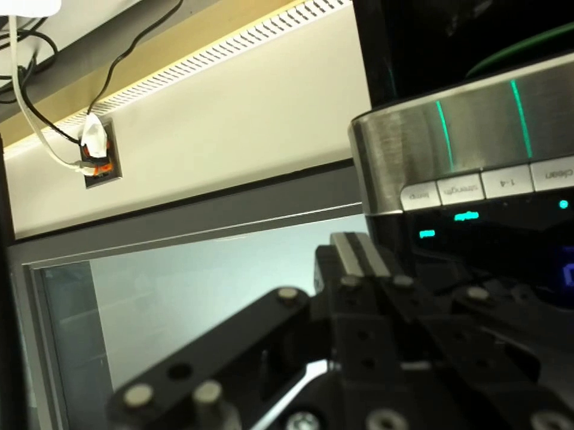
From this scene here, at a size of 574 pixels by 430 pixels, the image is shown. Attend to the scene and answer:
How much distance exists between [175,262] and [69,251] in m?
0.247

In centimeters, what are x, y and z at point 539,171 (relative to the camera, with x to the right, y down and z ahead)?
(8.9, -1.5, 16.0)

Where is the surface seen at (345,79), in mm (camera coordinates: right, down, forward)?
(83, -191, 623)

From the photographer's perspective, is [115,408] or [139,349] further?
[139,349]

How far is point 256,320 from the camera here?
0.110 metres

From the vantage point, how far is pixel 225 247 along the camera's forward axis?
86.9cm

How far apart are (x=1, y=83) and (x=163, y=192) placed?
1.621 feet

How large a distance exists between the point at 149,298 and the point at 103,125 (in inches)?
15.99

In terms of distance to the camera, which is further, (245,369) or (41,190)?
(41,190)

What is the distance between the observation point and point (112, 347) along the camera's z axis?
43.92 inches

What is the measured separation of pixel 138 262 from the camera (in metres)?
1.014

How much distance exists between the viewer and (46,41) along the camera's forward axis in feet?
2.729

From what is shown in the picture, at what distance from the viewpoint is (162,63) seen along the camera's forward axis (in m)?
0.719

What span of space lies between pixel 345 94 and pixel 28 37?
61.5cm

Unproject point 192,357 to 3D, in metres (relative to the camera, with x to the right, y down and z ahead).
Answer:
(-0.021, 0.031, 0.096)

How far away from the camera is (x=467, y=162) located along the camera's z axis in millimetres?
174

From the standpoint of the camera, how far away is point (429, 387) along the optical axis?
0.302 ft

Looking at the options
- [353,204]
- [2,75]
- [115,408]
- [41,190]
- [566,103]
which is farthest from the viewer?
[41,190]

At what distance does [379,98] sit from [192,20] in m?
0.532

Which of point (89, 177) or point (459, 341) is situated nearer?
point (459, 341)

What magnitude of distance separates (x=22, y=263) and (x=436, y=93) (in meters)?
1.145

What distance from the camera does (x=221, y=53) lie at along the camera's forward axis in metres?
0.694

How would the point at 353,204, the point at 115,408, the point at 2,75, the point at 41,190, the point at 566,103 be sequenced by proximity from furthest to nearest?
the point at 41,190 → the point at 2,75 → the point at 353,204 → the point at 566,103 → the point at 115,408
